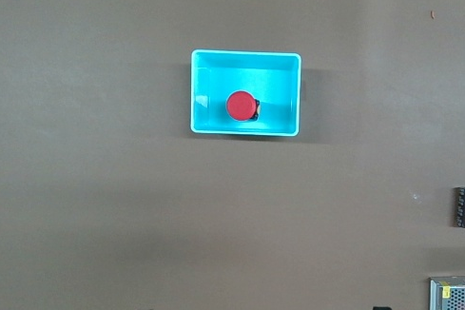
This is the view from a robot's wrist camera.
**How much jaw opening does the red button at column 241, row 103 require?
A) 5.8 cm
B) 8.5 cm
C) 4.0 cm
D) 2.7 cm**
C)

